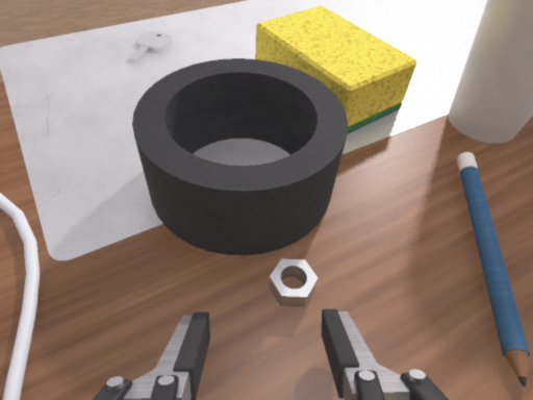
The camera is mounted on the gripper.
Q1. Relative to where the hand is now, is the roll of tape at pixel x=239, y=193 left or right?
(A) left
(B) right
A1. A

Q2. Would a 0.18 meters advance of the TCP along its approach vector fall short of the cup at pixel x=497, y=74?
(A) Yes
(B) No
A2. B

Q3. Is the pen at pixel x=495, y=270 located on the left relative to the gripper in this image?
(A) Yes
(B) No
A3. B

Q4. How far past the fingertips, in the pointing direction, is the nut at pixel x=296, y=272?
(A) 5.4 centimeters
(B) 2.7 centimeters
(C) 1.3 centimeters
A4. B

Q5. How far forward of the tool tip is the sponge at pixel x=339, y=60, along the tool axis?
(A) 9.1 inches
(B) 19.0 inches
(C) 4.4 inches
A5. C

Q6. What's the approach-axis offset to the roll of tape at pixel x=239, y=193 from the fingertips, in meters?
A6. 0.009 meters

